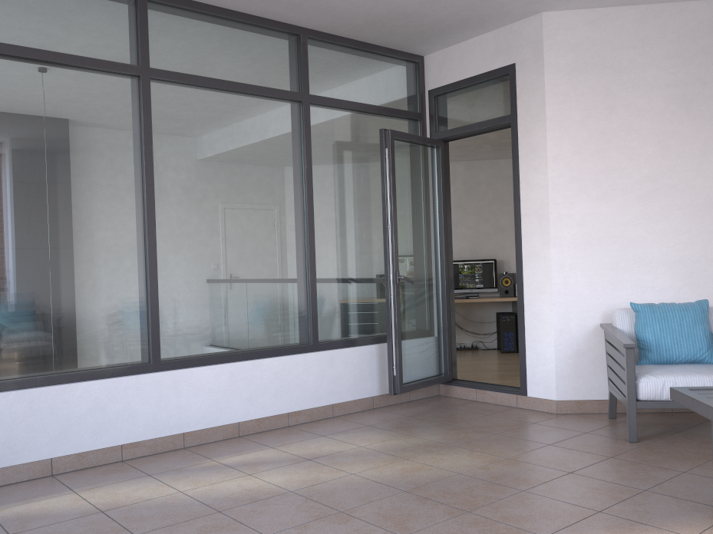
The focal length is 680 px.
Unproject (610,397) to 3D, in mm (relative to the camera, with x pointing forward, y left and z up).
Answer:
(4670, -1737, -890)

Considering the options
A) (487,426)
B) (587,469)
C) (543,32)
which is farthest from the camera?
(543,32)

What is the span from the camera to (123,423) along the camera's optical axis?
4.06 meters

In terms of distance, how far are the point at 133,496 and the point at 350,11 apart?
135 inches

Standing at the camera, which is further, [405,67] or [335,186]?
[405,67]

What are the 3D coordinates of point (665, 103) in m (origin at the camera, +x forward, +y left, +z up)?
(4.86, -2.19, 1.15)

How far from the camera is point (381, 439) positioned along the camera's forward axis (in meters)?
4.36

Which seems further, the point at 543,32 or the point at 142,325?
the point at 543,32

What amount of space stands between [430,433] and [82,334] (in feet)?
7.44

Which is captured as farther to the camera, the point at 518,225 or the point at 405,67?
the point at 405,67

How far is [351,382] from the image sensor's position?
519cm

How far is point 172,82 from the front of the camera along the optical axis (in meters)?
4.38

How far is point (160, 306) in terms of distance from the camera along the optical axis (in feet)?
14.1

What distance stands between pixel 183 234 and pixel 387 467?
196 cm

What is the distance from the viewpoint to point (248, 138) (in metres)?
4.74

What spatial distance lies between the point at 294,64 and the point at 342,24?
18.2 inches

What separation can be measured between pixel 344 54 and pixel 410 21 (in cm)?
58

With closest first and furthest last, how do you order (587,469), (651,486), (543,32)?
(651,486) < (587,469) < (543,32)

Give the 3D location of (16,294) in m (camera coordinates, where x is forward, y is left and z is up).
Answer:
(3.75, 1.89, -0.15)

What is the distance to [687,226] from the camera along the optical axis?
15.9ft

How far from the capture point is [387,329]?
517cm

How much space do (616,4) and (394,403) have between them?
3.38m

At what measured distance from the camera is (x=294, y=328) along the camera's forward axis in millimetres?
4939
